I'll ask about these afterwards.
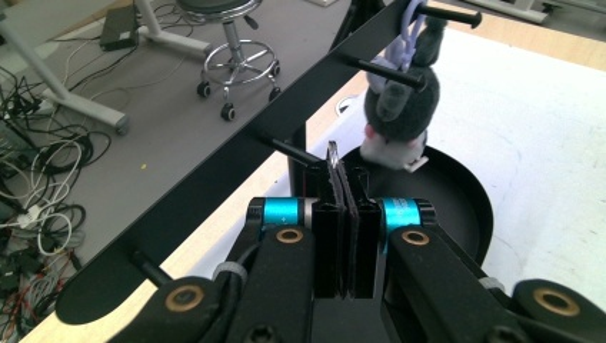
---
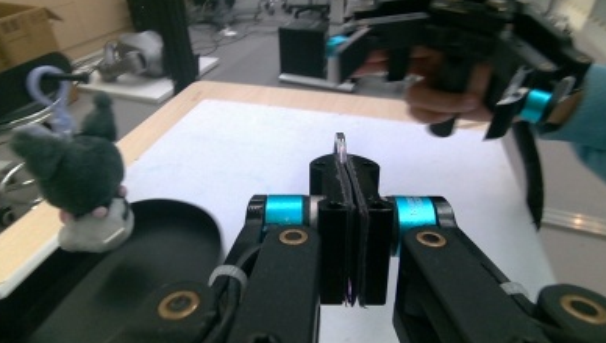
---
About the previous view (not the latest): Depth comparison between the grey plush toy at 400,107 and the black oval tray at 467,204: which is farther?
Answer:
The black oval tray
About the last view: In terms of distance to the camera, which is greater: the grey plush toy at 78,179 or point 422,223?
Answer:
The grey plush toy at 78,179
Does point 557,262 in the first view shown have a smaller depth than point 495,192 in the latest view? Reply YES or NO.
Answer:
YES
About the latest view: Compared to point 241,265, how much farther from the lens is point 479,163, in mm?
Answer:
396 mm
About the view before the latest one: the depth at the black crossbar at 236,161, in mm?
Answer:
127 mm
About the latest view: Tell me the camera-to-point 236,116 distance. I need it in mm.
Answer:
569 mm
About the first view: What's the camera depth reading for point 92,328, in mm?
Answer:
282 mm
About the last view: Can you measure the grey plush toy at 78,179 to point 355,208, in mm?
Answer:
251 mm
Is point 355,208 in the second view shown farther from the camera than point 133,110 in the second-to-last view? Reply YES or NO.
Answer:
NO
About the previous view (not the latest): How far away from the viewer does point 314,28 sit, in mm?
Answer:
1777 mm
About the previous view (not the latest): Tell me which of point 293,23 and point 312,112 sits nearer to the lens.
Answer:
Point 312,112
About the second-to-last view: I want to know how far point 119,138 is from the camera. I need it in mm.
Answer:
1338 mm
